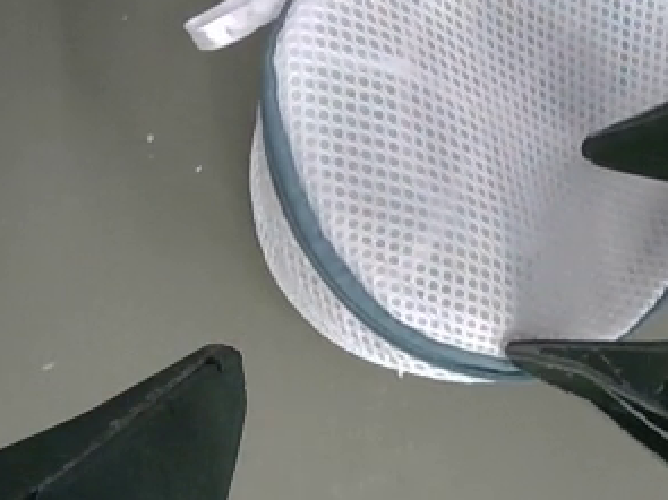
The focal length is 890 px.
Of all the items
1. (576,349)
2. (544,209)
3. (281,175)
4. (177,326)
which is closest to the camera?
(576,349)

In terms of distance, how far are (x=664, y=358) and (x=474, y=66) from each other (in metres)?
0.114

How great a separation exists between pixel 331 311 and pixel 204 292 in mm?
108

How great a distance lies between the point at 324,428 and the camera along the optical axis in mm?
387

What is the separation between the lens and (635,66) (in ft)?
0.940

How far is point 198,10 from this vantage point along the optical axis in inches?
13.97

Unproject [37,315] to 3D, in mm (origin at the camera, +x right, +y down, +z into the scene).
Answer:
(-108, 24, 347)

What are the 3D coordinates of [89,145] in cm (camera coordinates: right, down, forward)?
(-8.9, -3.9, 34.7)

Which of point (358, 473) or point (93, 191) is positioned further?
point (358, 473)

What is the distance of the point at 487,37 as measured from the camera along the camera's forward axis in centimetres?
27.3

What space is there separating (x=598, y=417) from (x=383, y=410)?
4.65 inches

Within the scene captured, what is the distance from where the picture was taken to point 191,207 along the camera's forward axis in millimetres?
361

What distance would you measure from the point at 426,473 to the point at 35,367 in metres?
0.173

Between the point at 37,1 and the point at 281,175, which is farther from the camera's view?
the point at 37,1

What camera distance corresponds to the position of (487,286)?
0.264 metres

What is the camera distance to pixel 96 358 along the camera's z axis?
0.355 meters

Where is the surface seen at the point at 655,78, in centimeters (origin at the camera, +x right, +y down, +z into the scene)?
(10.9, -5.8, 28.7)

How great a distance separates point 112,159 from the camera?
350mm

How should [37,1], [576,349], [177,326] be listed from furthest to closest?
1. [177,326]
2. [37,1]
3. [576,349]

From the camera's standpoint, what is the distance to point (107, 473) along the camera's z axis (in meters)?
0.101

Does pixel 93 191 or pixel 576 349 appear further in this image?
pixel 93 191

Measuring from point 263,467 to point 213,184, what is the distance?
0.393ft

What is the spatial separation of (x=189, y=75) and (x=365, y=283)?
0.469 ft
